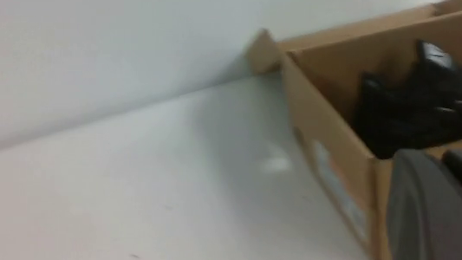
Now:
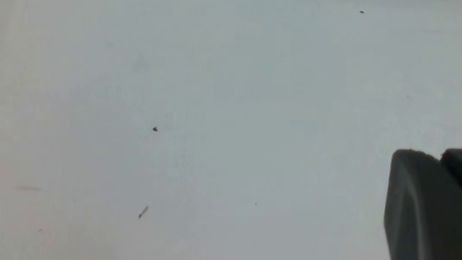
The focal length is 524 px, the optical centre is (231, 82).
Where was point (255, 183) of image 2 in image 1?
out of view
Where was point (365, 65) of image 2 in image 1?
out of view
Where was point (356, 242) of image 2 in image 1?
out of view
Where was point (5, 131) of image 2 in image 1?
out of view
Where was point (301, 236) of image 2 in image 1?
out of view
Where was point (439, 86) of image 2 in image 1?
out of view
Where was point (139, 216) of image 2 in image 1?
out of view
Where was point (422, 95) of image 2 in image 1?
out of view
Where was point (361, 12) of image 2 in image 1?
out of view
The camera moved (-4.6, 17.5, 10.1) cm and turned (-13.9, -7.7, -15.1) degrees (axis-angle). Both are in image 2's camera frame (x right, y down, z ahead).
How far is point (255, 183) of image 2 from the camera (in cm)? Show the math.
Match in image 1: out of view, so can't triangulate
Depth ≈ 25.9 cm
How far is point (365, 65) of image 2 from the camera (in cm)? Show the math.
Match in image 1: out of view, so can't triangulate
Depth ≈ 32.3 cm
